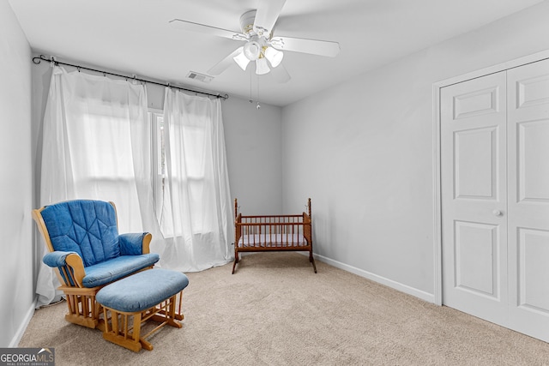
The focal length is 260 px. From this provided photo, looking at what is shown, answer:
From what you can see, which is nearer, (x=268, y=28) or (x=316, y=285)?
(x=268, y=28)

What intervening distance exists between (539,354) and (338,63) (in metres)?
2.89

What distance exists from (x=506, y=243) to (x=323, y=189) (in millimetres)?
2058

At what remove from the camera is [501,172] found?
6.87 ft

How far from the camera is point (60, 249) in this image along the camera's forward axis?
206 cm

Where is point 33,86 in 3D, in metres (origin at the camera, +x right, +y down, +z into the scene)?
(-2.36, -0.95, 2.57)

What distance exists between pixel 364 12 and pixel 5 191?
282 centimetres

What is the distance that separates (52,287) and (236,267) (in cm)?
190

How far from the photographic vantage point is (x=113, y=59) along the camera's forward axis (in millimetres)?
2746

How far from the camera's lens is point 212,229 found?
367 cm

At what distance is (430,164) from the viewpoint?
253 centimetres

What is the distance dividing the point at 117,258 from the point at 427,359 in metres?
2.55

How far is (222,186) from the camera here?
3.79 meters

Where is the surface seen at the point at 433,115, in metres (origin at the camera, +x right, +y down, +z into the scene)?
(1.50, -0.64, 2.48)

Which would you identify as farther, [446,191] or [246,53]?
[446,191]

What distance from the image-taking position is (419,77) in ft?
8.48

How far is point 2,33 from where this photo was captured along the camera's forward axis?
1.73 meters

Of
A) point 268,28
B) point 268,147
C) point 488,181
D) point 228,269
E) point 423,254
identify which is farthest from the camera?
point 268,147

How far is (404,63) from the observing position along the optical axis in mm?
2707

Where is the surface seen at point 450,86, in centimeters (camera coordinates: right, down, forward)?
(159, -87, 237)

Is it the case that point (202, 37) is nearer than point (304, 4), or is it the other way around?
point (304, 4)

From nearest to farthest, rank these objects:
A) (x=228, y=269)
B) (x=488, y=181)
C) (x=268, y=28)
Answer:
1. (x=268, y=28)
2. (x=488, y=181)
3. (x=228, y=269)

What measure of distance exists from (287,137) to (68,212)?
3.11 meters
